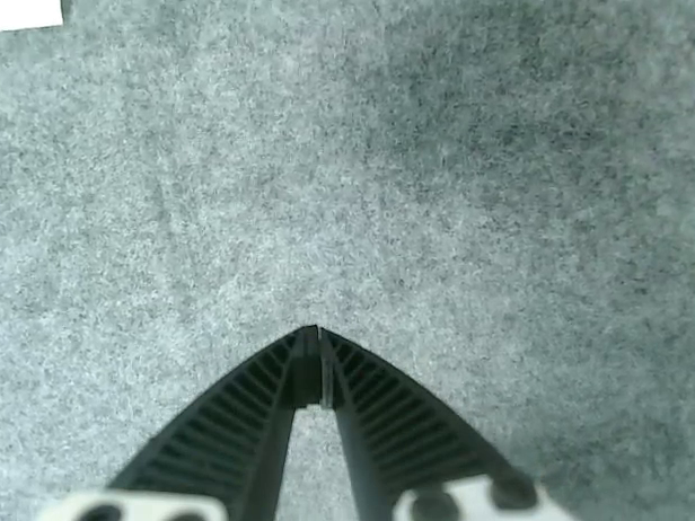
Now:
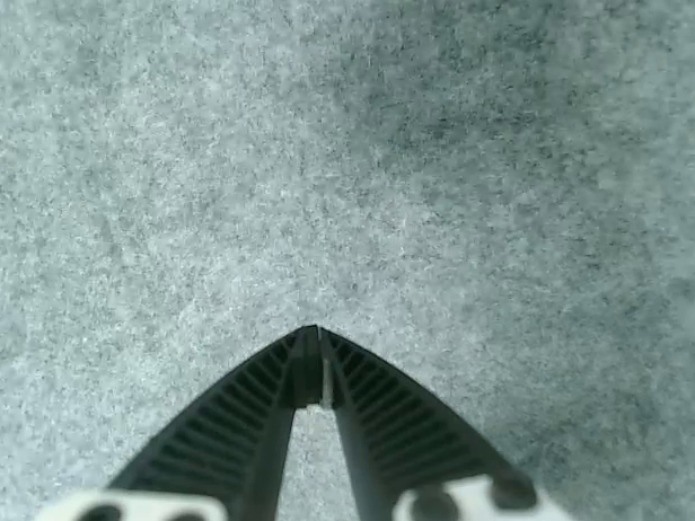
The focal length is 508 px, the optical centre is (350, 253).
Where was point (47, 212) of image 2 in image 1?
[100, 168]
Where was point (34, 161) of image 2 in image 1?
[95, 115]
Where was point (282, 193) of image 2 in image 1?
[343, 179]
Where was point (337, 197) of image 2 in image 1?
[397, 190]
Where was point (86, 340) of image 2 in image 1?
[120, 303]
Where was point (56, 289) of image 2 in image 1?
[97, 248]
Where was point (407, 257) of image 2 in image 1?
[458, 259]
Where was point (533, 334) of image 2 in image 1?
[571, 351]
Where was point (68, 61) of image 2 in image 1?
[147, 17]
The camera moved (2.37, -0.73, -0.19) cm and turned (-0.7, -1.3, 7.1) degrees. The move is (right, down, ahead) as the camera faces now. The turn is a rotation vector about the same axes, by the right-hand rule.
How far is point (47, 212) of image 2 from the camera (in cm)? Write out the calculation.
Same point in image 1: (100, 168)
Lens distortion: small
Without the rotation = (100, 168) rotated by (0.7, 1.3, -7.1) degrees = (105, 193)
Disparity in x = 105 - 47 = 58 px
Pixels from centre = 105 - 350 = -245 px
Depth = (focal length × move right - pixels from centre × move ahead) / disparity = (508 × 2.37 - (-245) × (-0.19)) / 58 = (1203.96 - 46.55) / 58 = 1157.41 / 58 = 20.0 cm
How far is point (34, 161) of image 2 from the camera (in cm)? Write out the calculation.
Same point in image 1: (95, 115)
Lens distortion: small
Without the rotation = (95, 115) rotated by (0.7, 1.3, -7.1) degrees = (93, 142)
Disparity in x = 93 - 34 = 59 px
Pixels from centre = 93 - 350 = -257 px
Depth = (focal length × move right - pixels from centre × move ahead) / disparity = (508 × 2.37 - (-257) × (-0.19)) / 59 = (1203.96 - 48.83) / 59 = 1155.13 / 59 = 19.6 cm
